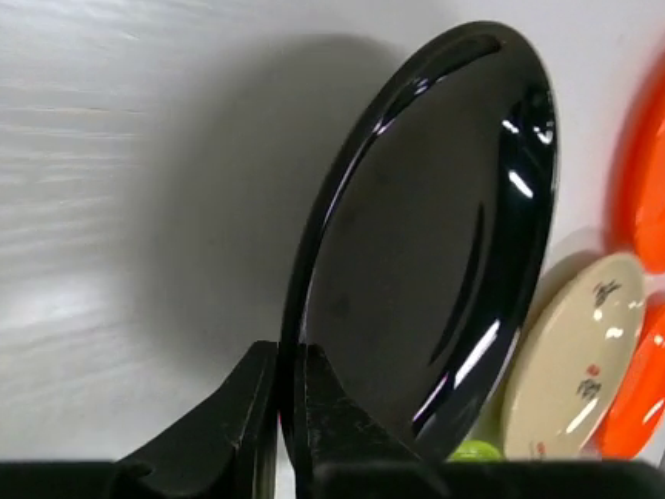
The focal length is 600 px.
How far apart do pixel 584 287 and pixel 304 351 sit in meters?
0.263

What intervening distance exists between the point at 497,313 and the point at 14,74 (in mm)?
168

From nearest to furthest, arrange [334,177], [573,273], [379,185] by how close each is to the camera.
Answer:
1. [334,177]
2. [379,185]
3. [573,273]

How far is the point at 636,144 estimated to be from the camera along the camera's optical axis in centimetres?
34.2

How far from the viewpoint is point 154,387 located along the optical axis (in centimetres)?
17.3

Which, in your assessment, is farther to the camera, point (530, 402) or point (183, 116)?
point (530, 402)

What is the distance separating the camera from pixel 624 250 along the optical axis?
0.383 metres

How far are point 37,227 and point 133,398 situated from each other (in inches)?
2.30

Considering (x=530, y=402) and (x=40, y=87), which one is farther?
(x=530, y=402)

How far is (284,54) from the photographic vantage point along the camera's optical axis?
171mm

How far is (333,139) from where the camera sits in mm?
192

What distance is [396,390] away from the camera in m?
0.191

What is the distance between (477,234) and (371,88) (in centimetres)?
5.9

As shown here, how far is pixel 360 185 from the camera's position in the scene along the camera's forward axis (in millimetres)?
147

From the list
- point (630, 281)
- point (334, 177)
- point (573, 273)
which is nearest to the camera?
point (334, 177)

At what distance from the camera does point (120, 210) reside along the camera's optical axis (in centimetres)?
15.1

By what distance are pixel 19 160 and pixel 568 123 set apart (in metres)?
0.242

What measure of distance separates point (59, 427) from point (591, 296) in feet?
1.028

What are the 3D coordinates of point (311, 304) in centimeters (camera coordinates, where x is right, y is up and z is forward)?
(-0.5, -1.3, 14.3)

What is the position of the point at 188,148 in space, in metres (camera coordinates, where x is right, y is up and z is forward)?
(-0.038, 0.026, 0.159)

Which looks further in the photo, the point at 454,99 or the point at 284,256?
the point at 284,256

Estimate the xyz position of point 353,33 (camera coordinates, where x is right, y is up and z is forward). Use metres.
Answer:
(0.006, 0.065, 0.185)

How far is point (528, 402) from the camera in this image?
356 mm
